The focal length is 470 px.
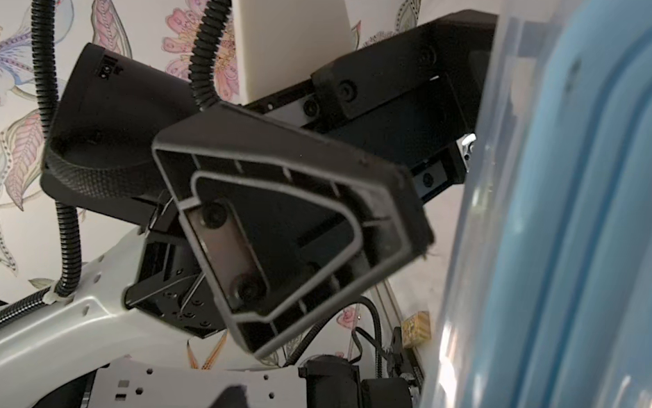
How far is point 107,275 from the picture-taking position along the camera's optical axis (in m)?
0.30

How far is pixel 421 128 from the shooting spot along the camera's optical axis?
0.19 m

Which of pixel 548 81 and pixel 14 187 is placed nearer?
pixel 548 81

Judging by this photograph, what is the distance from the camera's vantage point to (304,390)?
518 millimetres

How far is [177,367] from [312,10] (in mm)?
398

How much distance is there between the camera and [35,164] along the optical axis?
725 mm

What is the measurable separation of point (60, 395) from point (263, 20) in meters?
0.37

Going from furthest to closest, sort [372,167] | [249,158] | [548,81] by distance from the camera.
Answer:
[249,158] → [372,167] → [548,81]

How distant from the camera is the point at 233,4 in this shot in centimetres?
16.0

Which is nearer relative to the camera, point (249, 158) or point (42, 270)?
point (249, 158)

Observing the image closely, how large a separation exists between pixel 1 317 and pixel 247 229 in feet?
0.93

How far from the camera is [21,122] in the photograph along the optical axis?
700mm

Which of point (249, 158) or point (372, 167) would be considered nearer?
point (372, 167)

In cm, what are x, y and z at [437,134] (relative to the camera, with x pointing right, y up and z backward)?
(4.8, 2.8, -19.0)

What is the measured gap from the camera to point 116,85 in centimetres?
21.2

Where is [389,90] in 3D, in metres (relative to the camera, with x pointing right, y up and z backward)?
(0.025, 0.041, -0.172)

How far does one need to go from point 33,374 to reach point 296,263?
0.29 meters

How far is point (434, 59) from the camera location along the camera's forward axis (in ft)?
0.59

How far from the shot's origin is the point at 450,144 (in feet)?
0.63

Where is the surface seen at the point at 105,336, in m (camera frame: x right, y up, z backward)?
(-0.129, -0.073, -0.312)

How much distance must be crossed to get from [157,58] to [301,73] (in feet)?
1.89

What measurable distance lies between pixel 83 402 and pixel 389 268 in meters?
0.42

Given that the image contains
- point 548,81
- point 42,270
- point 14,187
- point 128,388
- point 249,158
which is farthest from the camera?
point 42,270
